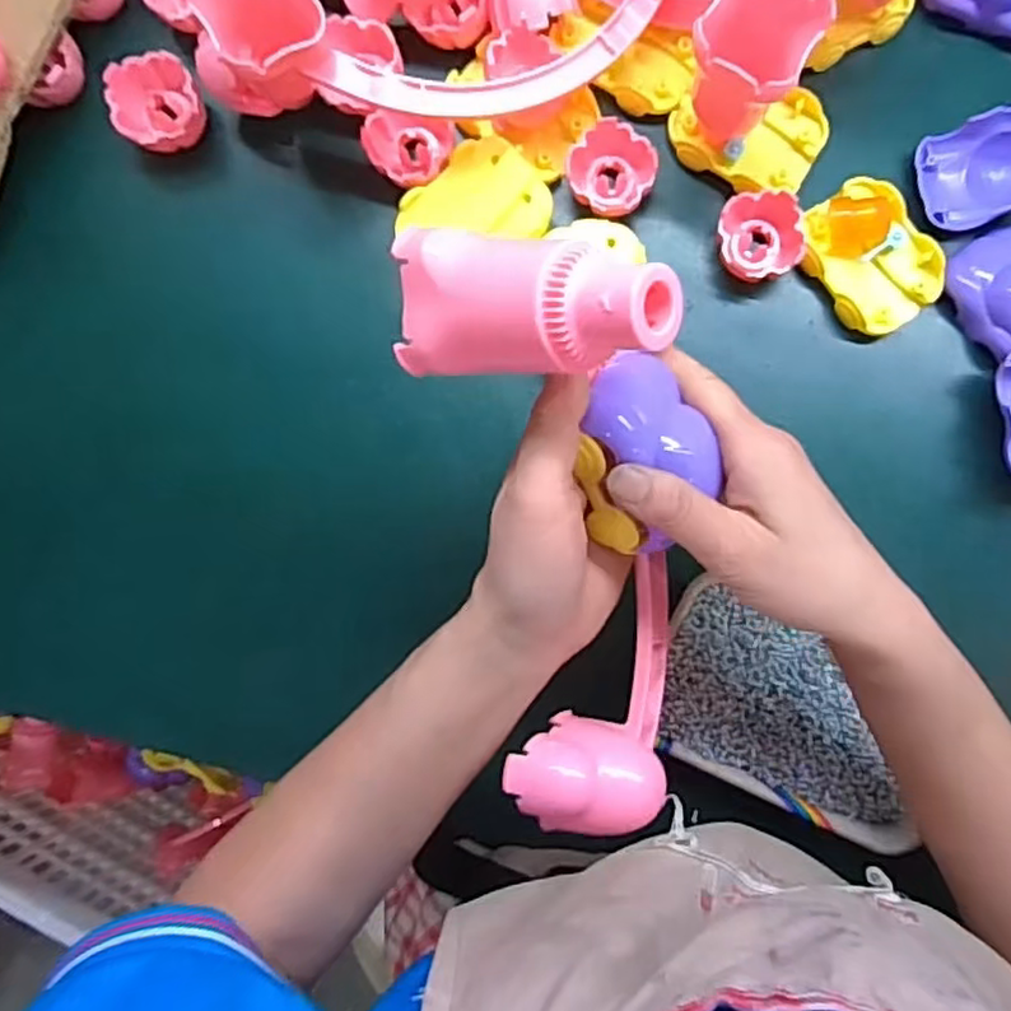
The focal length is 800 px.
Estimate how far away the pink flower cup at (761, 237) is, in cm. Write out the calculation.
Edges: (761, 191), (761, 282)
Physical size ≈ 5.3 cm
Apparent size = 282 - 191 = 91 px
Depth = focal length × physical size / apparent size = 800 × 5.3 / 91 = 46.6 cm
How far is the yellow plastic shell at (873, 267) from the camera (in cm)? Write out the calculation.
Edges: (826, 198), (916, 317)
Physical size ≈ 8.6 cm
Apparent size = √((916 - 826)² + (317 - 198)²) = 149 px
Depth = focal length × physical size / apparent size = 800 × 8.6 / 149 = 46.2 cm
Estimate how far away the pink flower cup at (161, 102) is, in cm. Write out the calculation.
Edges: (105, 102), (203, 102)
Physical size ≈ 5.6 cm
Apparent size = 203 - 105 = 98 px
Depth = focal length × physical size / apparent size = 800 × 5.6 / 98 = 45.7 cm
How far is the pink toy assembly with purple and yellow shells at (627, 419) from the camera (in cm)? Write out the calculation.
Edges: (482, 234), (624, 836)
Physical size ≈ 24.7 cm
Apparent size = √((624 - 482)² + (836 - 234)²) = 619 px
Depth = focal length × physical size / apparent size = 800 × 24.7 / 619 = 31.9 cm
